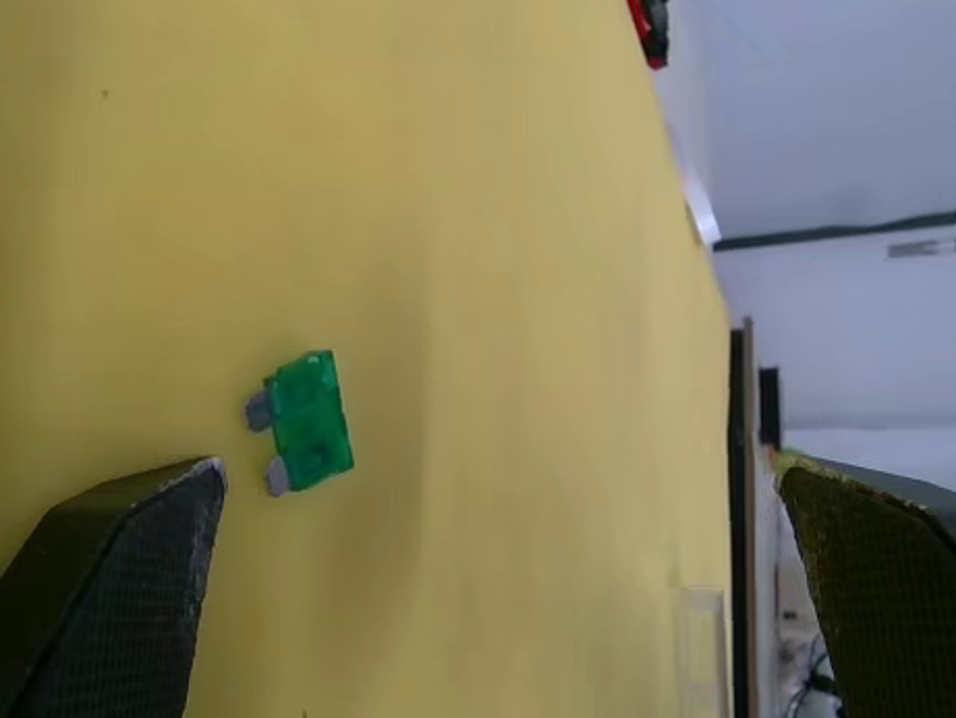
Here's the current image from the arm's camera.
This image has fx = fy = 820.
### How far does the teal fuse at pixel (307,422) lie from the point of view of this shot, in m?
0.118 m

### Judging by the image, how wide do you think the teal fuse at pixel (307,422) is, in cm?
1.4 cm

